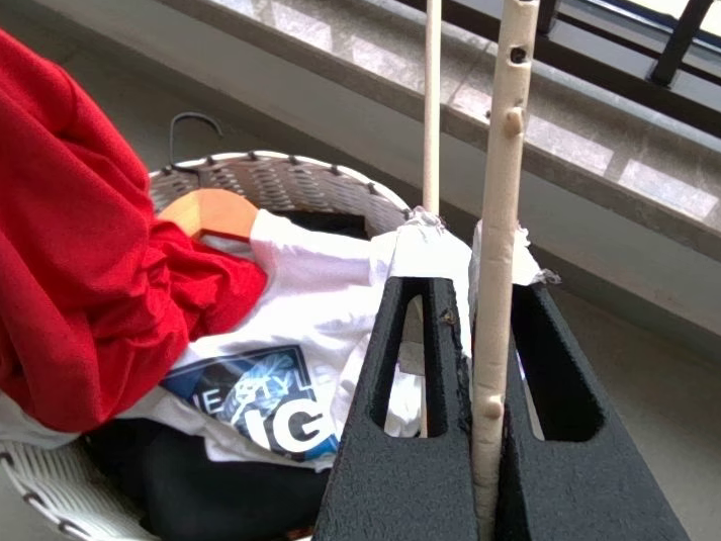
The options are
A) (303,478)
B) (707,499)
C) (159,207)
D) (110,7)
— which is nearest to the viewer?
(303,478)

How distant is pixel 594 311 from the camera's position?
87.1 cm

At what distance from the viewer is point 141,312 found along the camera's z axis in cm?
46.2

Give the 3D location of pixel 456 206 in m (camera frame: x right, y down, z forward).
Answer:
(0.133, -0.088, 0.891)

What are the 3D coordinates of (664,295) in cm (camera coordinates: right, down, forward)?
(36.7, 3.0, 76.6)

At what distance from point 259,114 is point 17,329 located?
618 millimetres

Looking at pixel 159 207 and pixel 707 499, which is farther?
pixel 707 499

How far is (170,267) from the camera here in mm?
518

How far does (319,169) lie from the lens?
1.949 ft

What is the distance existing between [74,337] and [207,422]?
12.8 cm

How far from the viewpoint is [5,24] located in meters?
1.160

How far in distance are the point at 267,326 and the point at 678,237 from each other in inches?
16.56

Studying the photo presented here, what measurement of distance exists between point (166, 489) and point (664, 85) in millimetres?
568

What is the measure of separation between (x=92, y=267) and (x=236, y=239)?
0.556 feet

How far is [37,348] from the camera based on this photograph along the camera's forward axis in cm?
40.5

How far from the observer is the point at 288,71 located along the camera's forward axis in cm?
80.6

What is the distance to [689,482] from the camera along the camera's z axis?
773 millimetres

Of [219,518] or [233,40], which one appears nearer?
[219,518]

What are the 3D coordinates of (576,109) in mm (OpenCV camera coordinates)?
(230, -171, 679)

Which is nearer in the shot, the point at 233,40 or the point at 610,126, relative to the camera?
the point at 610,126

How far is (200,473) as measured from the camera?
510mm

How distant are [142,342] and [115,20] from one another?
2.218ft

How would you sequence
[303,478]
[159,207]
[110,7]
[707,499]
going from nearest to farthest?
[303,478] → [159,207] → [707,499] → [110,7]
